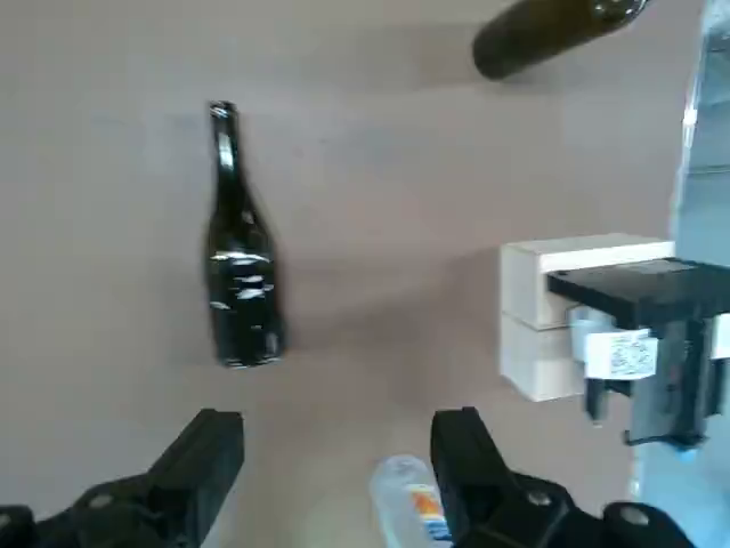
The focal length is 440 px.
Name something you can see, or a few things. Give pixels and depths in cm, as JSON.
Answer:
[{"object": "bottle", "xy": [240, 268], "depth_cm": 47.9}]

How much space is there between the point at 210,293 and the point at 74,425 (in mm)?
267

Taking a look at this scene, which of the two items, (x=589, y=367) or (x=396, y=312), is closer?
(x=589, y=367)

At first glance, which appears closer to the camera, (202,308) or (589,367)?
(589,367)

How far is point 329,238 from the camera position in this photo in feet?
1.884

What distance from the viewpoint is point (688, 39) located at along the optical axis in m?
0.623

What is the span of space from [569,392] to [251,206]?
46.9 centimetres

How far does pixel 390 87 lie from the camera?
1.807ft

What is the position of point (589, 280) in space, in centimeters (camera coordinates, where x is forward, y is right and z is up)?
(49.4, 24.8, -0.2)

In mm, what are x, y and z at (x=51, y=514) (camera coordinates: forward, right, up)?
(571, -413, -307)

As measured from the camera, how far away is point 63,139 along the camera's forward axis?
48.7 cm

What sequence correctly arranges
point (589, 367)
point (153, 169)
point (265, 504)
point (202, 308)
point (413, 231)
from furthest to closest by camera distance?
point (265, 504), point (413, 231), point (202, 308), point (153, 169), point (589, 367)

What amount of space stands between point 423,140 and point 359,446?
442 mm

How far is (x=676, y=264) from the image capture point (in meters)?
0.539

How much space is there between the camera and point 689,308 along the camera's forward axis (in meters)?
0.406

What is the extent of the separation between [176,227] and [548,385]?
0.510 meters

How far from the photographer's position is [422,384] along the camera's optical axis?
2.130ft

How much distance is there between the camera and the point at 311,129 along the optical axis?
541 mm
